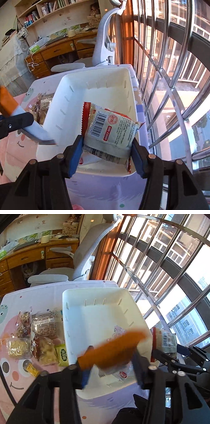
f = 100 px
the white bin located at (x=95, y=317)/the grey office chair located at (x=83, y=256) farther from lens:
The grey office chair
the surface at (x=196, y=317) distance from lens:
24.3 cm
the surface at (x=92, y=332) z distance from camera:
33.9 cm
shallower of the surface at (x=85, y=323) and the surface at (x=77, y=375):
The surface at (x=77, y=375)
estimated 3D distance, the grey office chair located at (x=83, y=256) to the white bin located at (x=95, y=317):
38.0 cm
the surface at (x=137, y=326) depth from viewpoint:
34.3 cm
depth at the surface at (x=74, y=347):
29.4 cm
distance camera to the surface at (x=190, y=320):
26.7 cm
